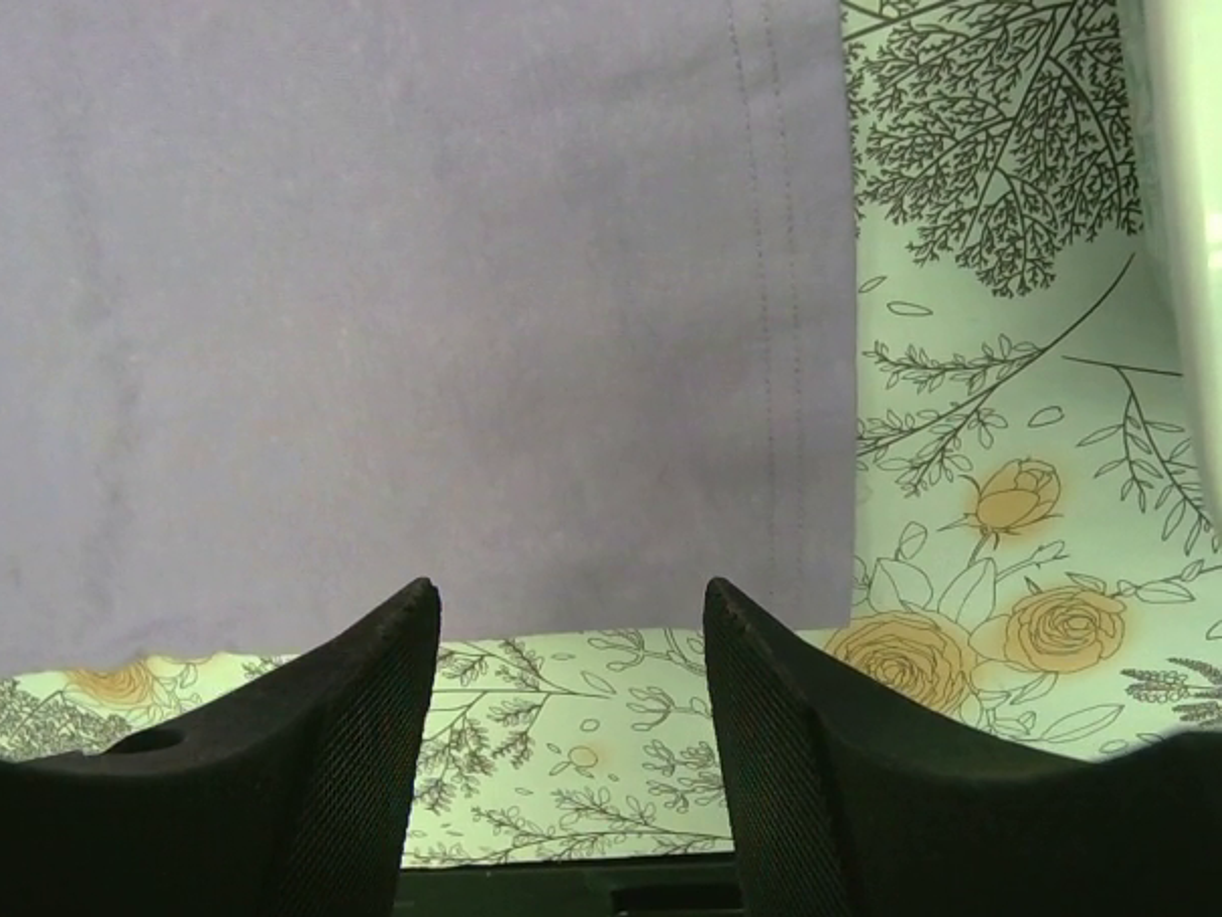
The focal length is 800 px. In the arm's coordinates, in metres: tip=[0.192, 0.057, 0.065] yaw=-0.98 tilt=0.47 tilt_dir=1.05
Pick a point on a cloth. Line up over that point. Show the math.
Cloth: pixel (336, 301)
Spot straight below the gripper: (621, 473)
Offset right in the image ~ -0.071 m
Offset up in the image ~ 0.039 m
Image right, in the arm's axes = (cos(yaw), sin(yaw)) = (cos(-0.98), sin(-0.98)) = (0.557, -0.830)
Image up, in the arm's axes = (-sin(yaw), cos(yaw)) = (0.830, 0.557)
Move = offset right * image right + offset up * image up = -0.071 * (0.557, -0.830) + 0.039 * (0.830, 0.557) = (-0.007, 0.081) m
New position = tip + move = (0.192, 0.057) + (-0.007, 0.081) = (0.185, 0.138) m
Length of the move = sqrt((-0.007)**2 + 0.081**2) = 0.081 m
Lined up before the move (within 0.02 m)? 0.081 >= 0.02, so no
